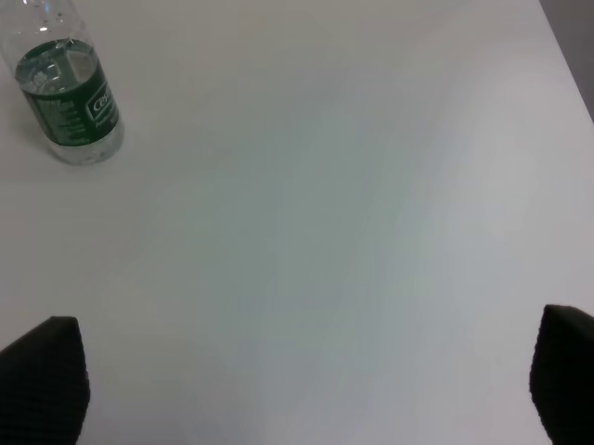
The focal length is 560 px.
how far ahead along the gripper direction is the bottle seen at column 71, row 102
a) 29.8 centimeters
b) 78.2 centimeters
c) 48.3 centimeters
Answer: a)
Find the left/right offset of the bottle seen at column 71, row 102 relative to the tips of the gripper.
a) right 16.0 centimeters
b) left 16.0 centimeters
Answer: b)
